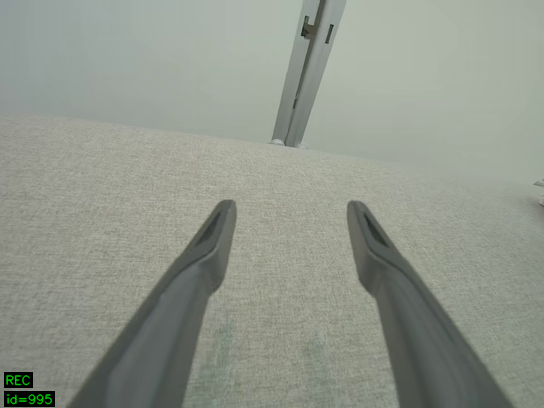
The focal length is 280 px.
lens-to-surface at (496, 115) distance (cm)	71.8
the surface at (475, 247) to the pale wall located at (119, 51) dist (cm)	61.3
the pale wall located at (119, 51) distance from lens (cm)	49.0
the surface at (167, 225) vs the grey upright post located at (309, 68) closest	surface at (167, 225)
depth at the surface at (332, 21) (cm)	51.8
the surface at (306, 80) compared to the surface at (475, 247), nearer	surface at (475, 247)
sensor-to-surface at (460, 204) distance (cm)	31.8
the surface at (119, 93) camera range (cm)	53.4
